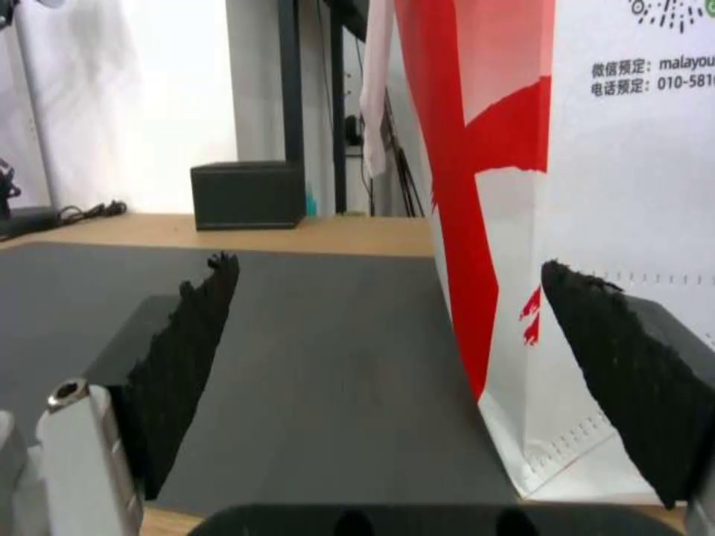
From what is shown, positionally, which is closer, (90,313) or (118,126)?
(90,313)

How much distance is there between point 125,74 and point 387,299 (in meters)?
0.81

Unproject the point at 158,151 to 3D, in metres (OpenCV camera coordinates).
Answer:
(-0.485, -0.215, 0.891)

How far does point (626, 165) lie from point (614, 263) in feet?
0.11

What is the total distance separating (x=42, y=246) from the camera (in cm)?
68.7

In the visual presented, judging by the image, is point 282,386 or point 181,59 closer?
point 282,386

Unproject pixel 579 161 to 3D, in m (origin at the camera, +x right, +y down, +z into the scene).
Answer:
(0.103, -0.037, 0.166)

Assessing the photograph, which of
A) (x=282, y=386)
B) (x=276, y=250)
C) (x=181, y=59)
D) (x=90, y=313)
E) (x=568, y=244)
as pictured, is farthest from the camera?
(x=181, y=59)

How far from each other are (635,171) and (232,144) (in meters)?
0.83

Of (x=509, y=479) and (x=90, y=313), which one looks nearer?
(x=509, y=479)

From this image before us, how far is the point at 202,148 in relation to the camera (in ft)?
2.85

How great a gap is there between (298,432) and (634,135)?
0.24 meters

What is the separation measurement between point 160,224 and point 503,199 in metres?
0.82

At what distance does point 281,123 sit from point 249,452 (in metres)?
0.91

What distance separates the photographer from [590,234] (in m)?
0.17

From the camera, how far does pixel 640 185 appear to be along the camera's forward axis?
0.17m

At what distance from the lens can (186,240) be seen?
69.1cm

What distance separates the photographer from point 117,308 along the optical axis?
459 mm

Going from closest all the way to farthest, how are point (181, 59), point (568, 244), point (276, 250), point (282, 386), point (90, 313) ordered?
point (568, 244) → point (282, 386) → point (90, 313) → point (276, 250) → point (181, 59)

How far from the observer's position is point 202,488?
0.764 ft

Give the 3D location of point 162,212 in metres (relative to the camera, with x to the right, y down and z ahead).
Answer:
(-0.488, -0.105, 0.918)

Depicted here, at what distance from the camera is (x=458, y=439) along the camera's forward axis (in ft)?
0.84

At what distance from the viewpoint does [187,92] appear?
0.85 m
